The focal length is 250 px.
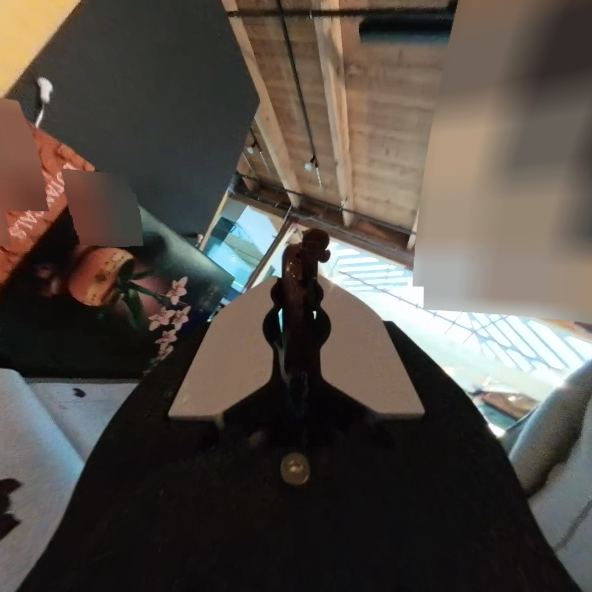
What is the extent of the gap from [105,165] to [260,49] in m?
3.729

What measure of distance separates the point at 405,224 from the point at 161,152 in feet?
14.786

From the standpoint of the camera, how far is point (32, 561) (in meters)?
0.117

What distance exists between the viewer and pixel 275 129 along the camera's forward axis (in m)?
3.779

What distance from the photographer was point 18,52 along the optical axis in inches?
8.99

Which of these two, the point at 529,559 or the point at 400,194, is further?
the point at 400,194

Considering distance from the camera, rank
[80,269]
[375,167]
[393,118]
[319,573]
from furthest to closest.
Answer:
[375,167], [393,118], [80,269], [319,573]

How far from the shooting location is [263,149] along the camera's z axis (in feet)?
14.530

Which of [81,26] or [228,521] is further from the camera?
[81,26]

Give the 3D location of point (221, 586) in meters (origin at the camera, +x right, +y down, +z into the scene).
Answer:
(-0.011, 0.043, 0.037)

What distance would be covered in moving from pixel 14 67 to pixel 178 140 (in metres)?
0.185

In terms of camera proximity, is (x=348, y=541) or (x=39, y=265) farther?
(x=39, y=265)

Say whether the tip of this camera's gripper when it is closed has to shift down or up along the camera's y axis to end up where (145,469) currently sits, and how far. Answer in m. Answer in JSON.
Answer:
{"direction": "down", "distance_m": 0.046}

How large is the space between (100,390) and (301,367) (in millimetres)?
271

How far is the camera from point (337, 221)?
4943 millimetres

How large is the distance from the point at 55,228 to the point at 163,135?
0.828 ft

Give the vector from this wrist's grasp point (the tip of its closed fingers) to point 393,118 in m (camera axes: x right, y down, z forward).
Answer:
(1.081, -1.960, 2.616)

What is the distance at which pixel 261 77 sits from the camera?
3.213 metres

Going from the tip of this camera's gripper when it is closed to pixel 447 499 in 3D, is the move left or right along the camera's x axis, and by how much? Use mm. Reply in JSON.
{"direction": "right", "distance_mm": 27}

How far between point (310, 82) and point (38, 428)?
3753 mm

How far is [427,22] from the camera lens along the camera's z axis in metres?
1.642

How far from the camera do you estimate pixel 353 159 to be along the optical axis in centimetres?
361.7

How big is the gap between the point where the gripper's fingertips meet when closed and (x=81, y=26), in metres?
0.377

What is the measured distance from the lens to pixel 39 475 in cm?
15.0

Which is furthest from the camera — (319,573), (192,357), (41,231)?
(41,231)

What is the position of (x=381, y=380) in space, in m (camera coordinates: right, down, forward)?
(0.025, 0.024, 0.072)

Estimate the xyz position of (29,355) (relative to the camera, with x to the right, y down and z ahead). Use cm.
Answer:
(-23.7, 5.2, 22.0)
